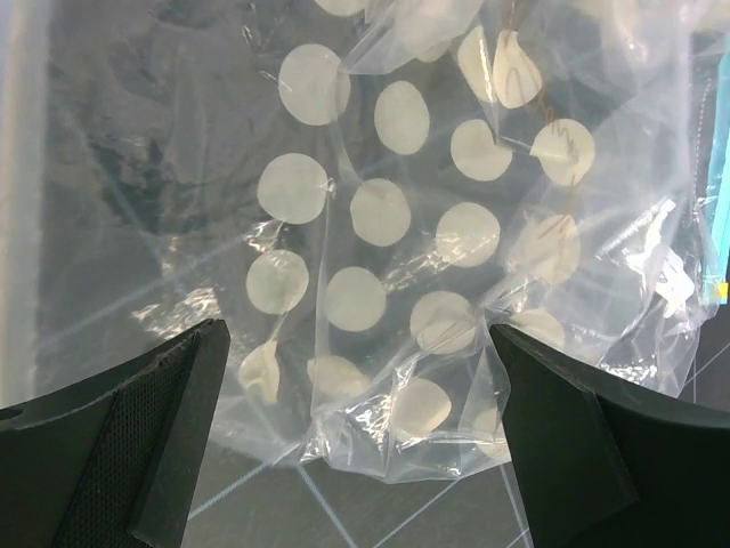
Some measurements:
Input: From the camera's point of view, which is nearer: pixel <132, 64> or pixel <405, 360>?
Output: pixel <132, 64>
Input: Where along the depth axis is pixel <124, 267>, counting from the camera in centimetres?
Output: 16.1 centimetres
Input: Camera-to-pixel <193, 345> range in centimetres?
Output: 12.3 centimetres
